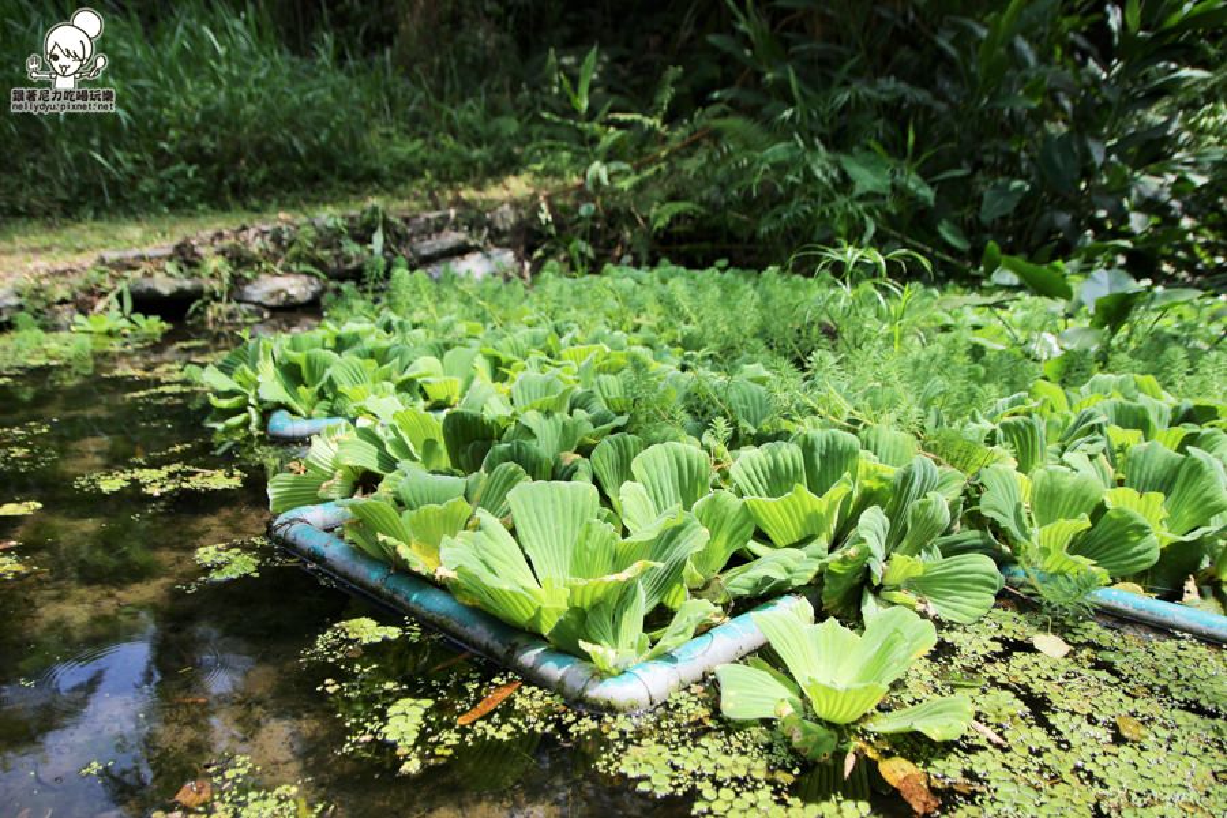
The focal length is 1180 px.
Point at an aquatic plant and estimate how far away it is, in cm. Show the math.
Location: (577, 574)
Endpoints: (443, 541), (713, 607)
Span in pixels = sqrt((713 - 443)^2 + (607 - 541)^2) = 278 px
True span: about 28.4 cm
Depth = focal length * true span / span in pixels = 1180 * 28.4 / 278 = 120.5 cm
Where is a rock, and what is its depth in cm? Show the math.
Location: (477, 263)
Endpoints: (427, 269), (518, 259)
Span in pixels = sqrt((518 - 427)^2 + (269 - 259)^2) = 92 px
True span: about 28.8 cm
Depth = focal length * true span / span in pixels = 1180 * 28.8 / 92 = 369.4 cm
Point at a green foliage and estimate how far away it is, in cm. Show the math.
Location: (836, 679)
Endpoints: (716, 674), (970, 701)
Span in pixels = sqrt((970 - 716)^2 + (701 - 674)^2) = 255 px
True span: about 23.8 cm
Depth = focal length * true span / span in pixels = 1180 * 23.8 / 255 = 110.1 cm
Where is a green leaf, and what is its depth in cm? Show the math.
Location: (959, 586)
Endpoints: (903, 586), (1001, 584)
Span in pixels = sqrt((1001 - 903)^2 + (586 - 584)^2) = 98 px
True span: about 10.7 cm
Depth = focal length * true span / span in pixels = 1180 * 10.7 / 98 = 128.8 cm
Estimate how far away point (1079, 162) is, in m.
3.264
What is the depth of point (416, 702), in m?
1.176
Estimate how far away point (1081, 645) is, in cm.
127.8
